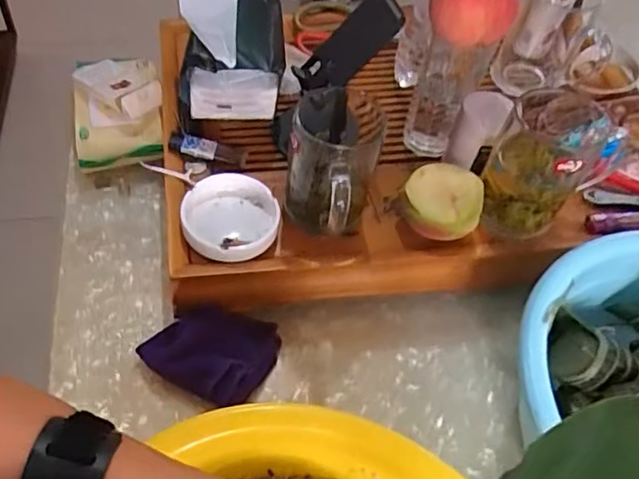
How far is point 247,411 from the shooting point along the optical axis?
0.390 meters

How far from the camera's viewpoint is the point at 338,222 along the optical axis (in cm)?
48.0

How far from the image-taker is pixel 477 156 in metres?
0.568

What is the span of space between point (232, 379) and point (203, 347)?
4.0 centimetres

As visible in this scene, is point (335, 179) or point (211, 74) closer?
point (335, 179)

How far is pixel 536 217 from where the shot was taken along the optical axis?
554 millimetres

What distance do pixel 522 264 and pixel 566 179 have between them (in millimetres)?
87

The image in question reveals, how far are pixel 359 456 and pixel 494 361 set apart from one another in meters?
0.224

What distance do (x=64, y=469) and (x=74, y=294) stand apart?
34.0cm

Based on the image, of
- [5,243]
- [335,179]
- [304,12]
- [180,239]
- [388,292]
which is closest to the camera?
[335,179]

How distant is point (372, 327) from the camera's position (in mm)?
581

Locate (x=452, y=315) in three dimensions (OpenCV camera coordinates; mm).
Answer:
(125, 74, 604)

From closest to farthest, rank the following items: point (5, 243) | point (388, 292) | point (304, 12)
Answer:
point (388, 292) → point (304, 12) → point (5, 243)

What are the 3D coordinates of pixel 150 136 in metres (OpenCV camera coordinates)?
(-0.193, -0.117, 0.639)

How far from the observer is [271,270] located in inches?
20.21

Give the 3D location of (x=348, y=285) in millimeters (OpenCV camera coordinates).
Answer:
(24, 42, 555)

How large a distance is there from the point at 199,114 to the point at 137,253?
157 mm

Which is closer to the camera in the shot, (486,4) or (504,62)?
(486,4)

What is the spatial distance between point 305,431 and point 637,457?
0.624 ft

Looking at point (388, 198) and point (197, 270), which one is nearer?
point (197, 270)

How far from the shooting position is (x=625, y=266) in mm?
543

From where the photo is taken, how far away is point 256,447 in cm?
39.4

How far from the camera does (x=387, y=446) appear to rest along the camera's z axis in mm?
393
